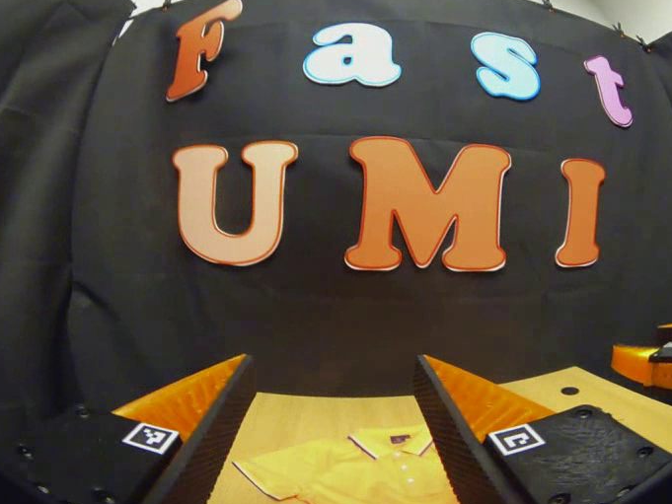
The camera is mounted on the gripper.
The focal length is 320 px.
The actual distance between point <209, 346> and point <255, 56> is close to 33.8 in.
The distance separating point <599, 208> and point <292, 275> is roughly 33.0 in.
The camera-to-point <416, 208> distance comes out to 26.4 in.
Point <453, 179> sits 25.8 in from the camera.
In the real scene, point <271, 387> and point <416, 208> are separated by 24.2 in, point to point.
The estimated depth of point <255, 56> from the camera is 25.5 in.
